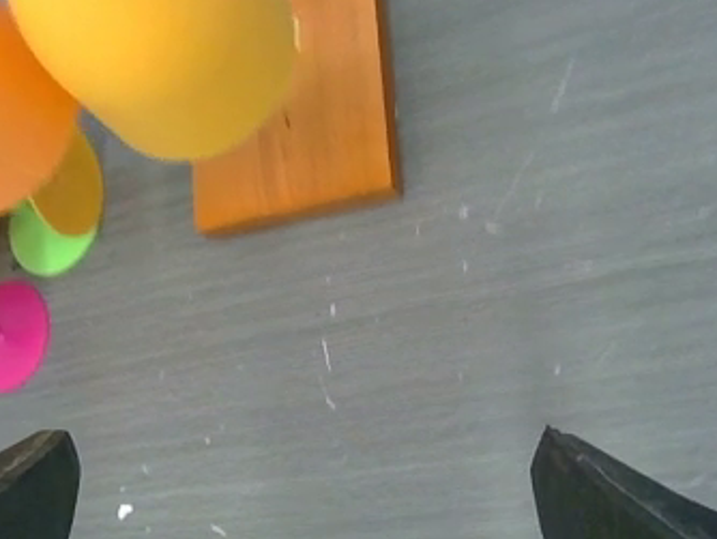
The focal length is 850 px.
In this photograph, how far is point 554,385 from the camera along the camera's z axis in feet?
1.34

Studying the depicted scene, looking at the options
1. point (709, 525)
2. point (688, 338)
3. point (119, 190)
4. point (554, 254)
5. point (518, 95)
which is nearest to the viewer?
point (709, 525)

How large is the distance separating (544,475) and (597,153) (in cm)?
31.7

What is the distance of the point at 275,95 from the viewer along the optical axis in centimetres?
31.8

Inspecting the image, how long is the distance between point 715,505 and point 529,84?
228mm

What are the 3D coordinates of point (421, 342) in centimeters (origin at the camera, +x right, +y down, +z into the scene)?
(3.3, 3.8, 43.9)

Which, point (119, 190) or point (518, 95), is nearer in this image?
point (518, 95)

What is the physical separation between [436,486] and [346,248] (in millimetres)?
139

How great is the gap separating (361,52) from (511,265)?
5.68 inches

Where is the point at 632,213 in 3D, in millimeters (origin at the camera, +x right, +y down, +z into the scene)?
(132, -26, 418)

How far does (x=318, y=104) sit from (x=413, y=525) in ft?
0.76

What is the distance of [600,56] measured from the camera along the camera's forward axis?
1.460 feet

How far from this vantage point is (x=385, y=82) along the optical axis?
469 mm

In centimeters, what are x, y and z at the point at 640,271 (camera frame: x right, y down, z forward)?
(13.4, 0.2, 40.9)

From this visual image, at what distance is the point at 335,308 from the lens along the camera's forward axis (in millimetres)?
462

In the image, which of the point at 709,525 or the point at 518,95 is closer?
the point at 709,525

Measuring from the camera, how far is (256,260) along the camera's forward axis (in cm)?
48.8

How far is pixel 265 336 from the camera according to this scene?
1.551 feet

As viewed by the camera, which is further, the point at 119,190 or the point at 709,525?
the point at 119,190

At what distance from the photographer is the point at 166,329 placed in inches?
19.60

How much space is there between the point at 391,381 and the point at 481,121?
0.15 metres

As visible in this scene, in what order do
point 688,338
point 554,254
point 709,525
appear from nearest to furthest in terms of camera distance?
point 709,525
point 688,338
point 554,254

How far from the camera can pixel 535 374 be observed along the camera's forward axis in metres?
0.41
